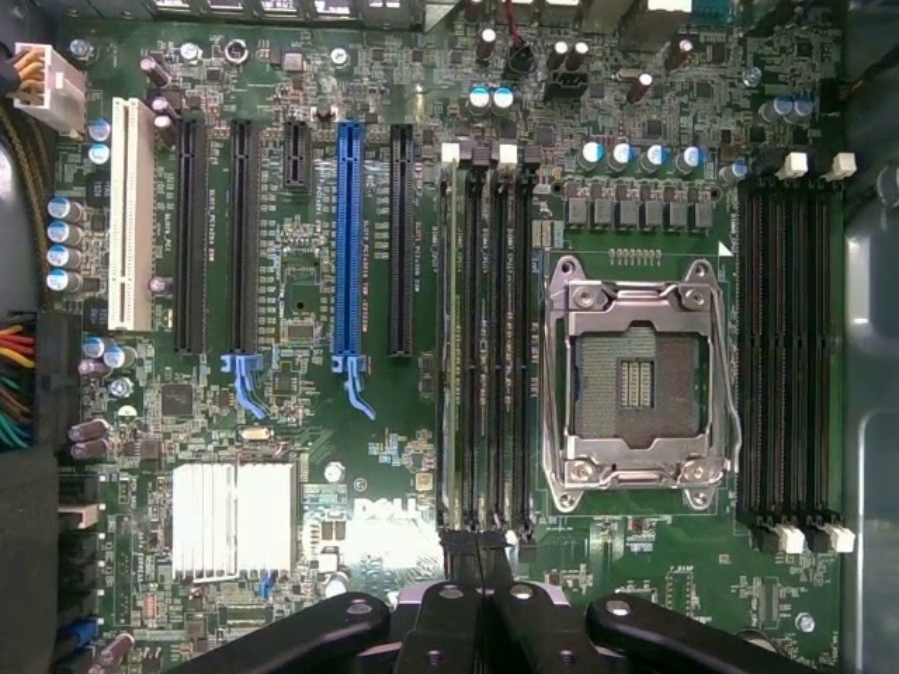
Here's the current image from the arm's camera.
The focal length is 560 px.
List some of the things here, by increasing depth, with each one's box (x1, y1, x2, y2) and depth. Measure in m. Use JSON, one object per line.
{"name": "white power connector", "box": [14, 42, 87, 139], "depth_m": 0.202}
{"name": "silver heatsink", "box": [171, 463, 295, 581], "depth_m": 0.211}
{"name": "green motherboard", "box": [56, 13, 843, 674], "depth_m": 0.222}
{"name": "silver CPU socket", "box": [541, 256, 740, 513], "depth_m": 0.226}

